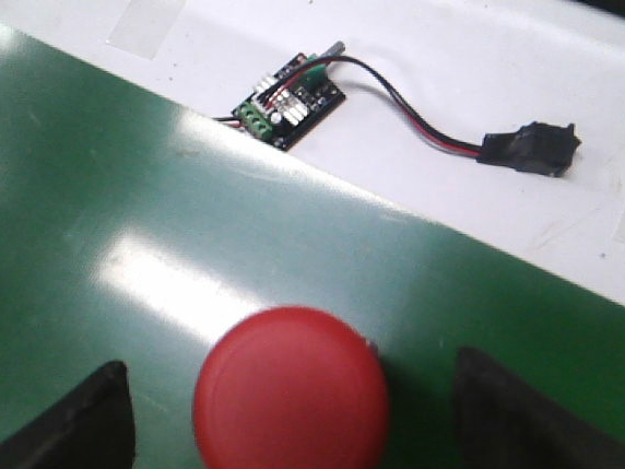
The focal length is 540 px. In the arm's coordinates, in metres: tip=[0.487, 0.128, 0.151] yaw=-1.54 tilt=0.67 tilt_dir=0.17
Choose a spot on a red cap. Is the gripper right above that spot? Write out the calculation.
Red cap: at (292, 410)
Spot straight below the gripper: (299, 397)
Gap right in the picture ≈ 0.000 m
Gap up in the picture ≈ -0.003 m
Picture right, in the arm's axes = (cos(yaw), sin(yaw)) = (cos(-1.54), sin(-1.54)) = (0.031, -1.000)
Picture up, in the arm's axes = (-sin(yaw), cos(yaw)) = (1.000, 0.031)
Move = gap right × picture right + gap up × picture up = 0.000 × (0.031, -1.000) + (-0.003) × (1.000, 0.031) = (-0.003, 0.000) m
Target = tip + move = (0.487, 0.128) + (-0.003, 0.000) = (0.484, 0.128) m
Length of the move = √((-0.003)² + 0.000²) = 0.003 m
Lined up (within 0.02 m)? 0.003 < 0.02, so yes
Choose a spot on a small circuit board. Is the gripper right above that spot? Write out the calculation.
Small circuit board: at (290, 101)
Spot straight below the gripper: (299, 397)
Gap right in the picture ≈ -0.013 m
Gap up in the picture ≈ 0.148 m
Picture right, in the arm's axes = (cos(yaw), sin(yaw)) = (cos(-1.54), sin(-1.54)) = (0.031, -1.000)
Picture up, in the arm's axes = (-sin(yaw), cos(yaw)) = (1.000, 0.031)
Move = gap right × picture right + gap up × picture up = -0.013 × (0.031, -1.000) + 0.148 × (1.000, 0.031) = (0.148, 0.018) m
Target = tip + move = (0.487, 0.128) + (0.148, 0.018) = (0.635, 0.146) m
Length of the move = √(0.148² + 0.018²) = 0.149 m
Lined up (within 0.02 m)? 0.149 ≥ 0.02, so no
